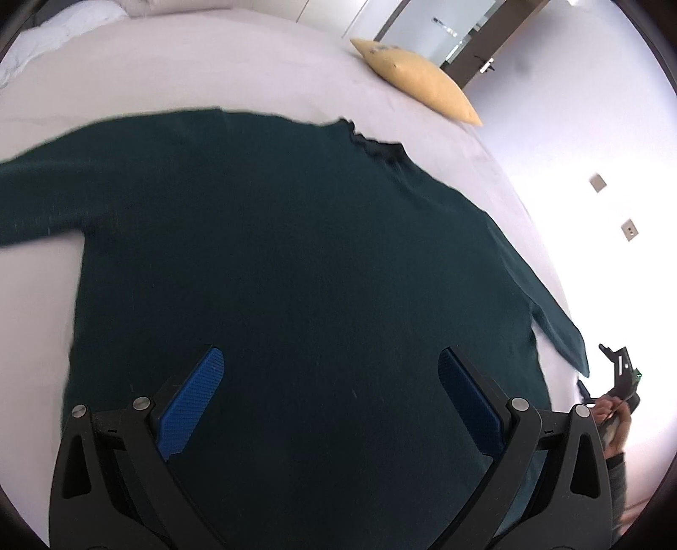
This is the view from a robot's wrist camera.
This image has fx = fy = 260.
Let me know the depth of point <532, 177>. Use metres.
Approx. 1.28 m.

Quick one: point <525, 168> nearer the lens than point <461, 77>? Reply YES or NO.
YES.

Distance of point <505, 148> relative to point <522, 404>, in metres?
Approx. 2.15 m.

